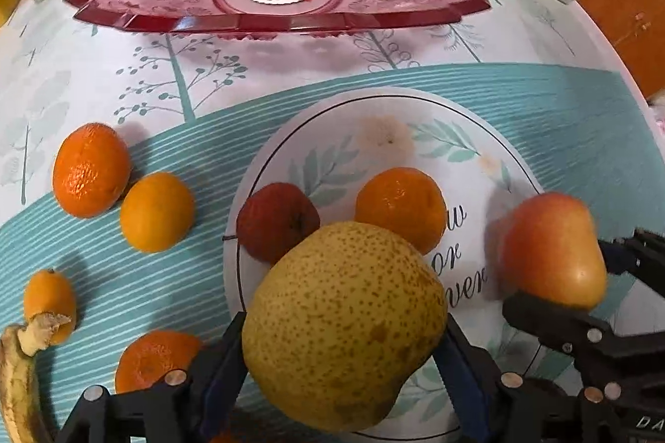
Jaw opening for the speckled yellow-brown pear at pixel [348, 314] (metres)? 0.051 metres
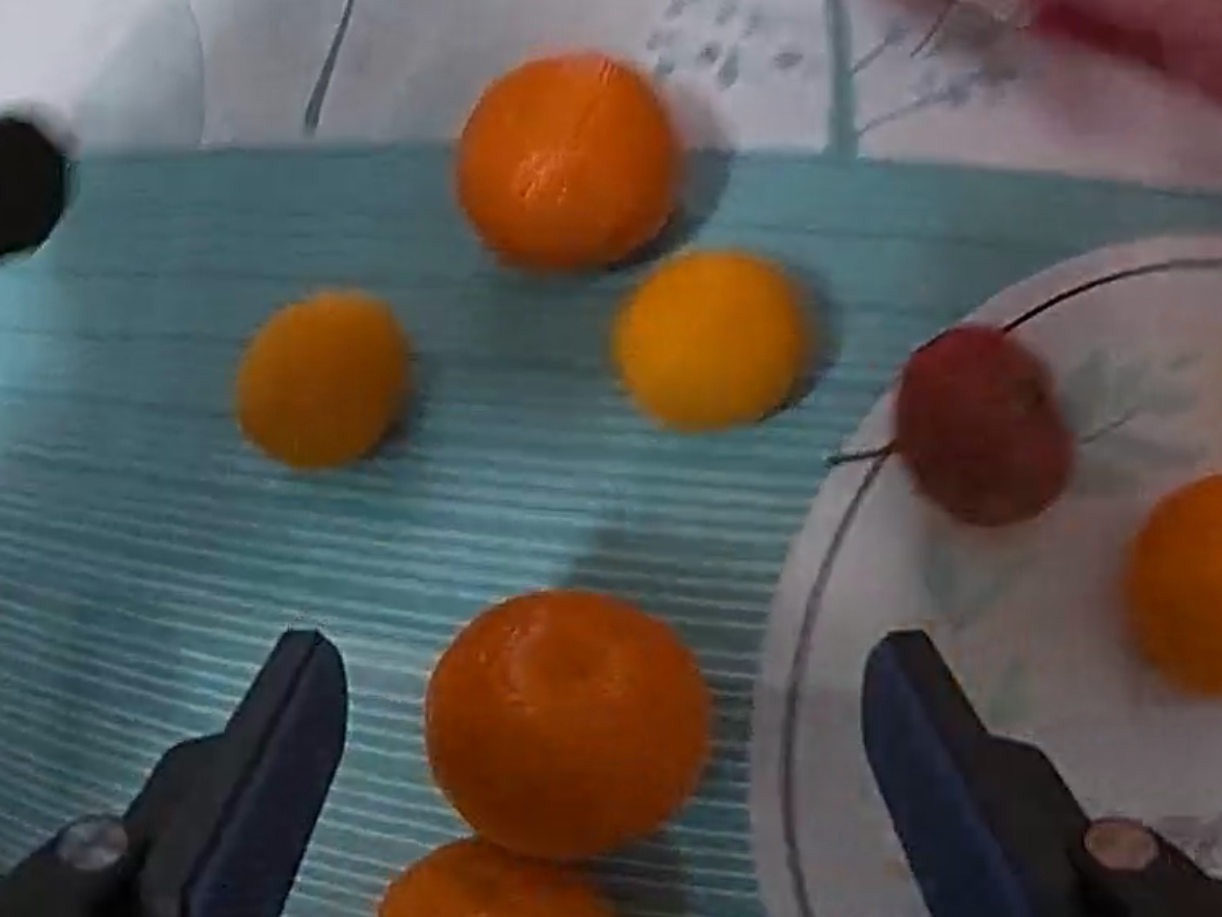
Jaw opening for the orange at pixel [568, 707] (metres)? 0.044 metres
